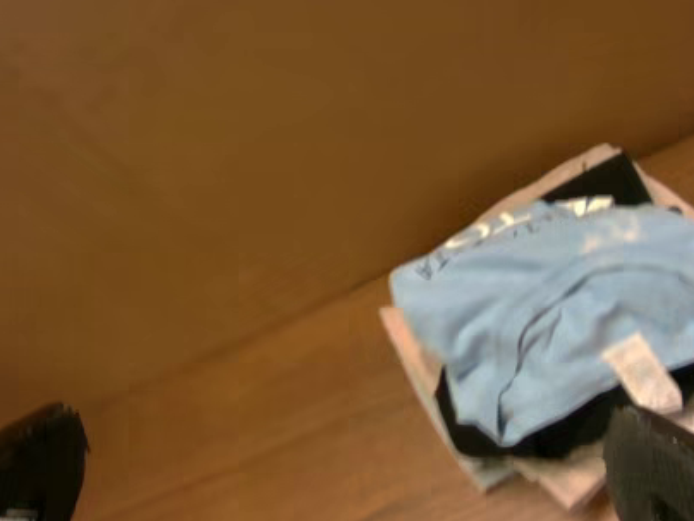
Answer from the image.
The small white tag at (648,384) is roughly 3cm across.
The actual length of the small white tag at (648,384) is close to 6cm.
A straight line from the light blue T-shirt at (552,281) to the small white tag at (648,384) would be 9cm long.
